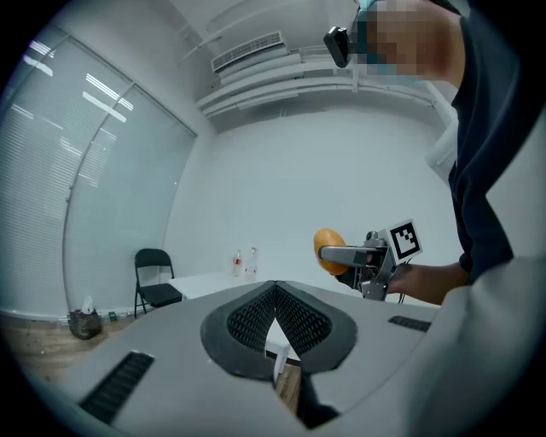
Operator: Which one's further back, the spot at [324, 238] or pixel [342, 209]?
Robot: Pixel [342, 209]
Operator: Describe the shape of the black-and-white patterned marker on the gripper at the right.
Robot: The marker is square.
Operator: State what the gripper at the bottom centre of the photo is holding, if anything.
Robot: It isn't holding anything.
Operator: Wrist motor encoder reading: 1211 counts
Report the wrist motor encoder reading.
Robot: 1211 counts
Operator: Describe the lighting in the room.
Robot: Bright, cool indoor lighting
